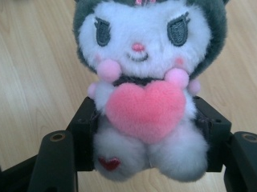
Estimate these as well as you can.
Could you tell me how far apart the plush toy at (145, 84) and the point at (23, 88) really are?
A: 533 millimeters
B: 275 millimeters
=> B
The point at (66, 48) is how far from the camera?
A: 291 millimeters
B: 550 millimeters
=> A
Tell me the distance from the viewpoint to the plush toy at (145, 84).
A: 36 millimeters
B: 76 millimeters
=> B
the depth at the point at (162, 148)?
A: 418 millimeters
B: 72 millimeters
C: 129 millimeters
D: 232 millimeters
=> B
